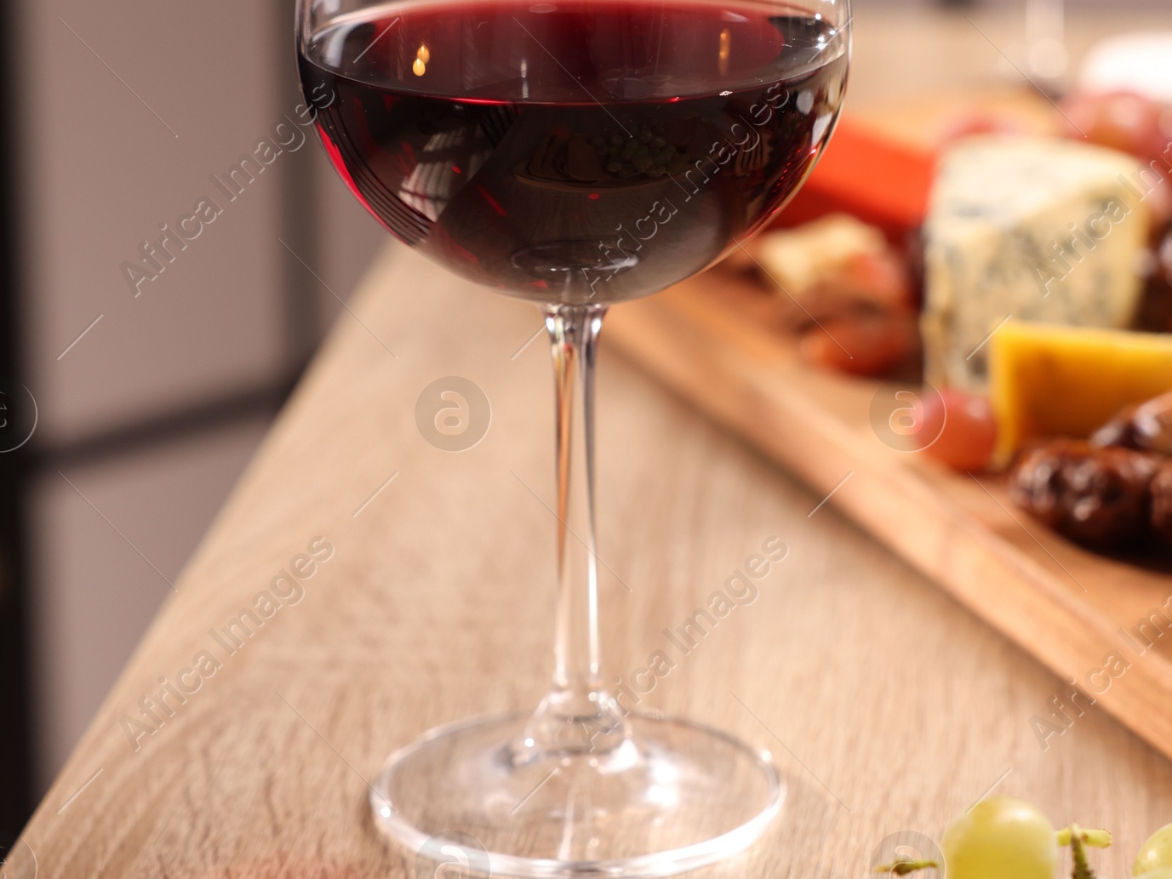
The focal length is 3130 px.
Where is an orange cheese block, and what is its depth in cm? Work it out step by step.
Position in the image: (909, 151)
Endpoints: (776, 219), (1042, 96)
Size in pixels = √((1042 − 776)² + (219 − 96)²) = 293 px
Actual size ≈ 7.9 cm
Distance from the camera = focal length × actual size / size in pixels = 3130 × 7.9 / 293 = 84.4 cm
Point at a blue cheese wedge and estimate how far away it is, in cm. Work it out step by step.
Position in the image: (1027, 245)
Endpoints: (923, 335), (1134, 160)
Size in pixels = √((1134 − 923)² + (335 − 160)²) = 274 px
Actual size ≈ 6.7 cm
Distance from the camera = focal length × actual size / size in pixels = 3130 × 6.7 / 274 = 76.5 cm
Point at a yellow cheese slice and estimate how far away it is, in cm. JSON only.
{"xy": [1078, 376], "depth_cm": 69.7}
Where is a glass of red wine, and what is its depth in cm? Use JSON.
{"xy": [576, 162], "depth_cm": 55.9}
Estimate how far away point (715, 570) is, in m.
0.68
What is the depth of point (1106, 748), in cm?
61.1
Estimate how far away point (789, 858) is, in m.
0.58
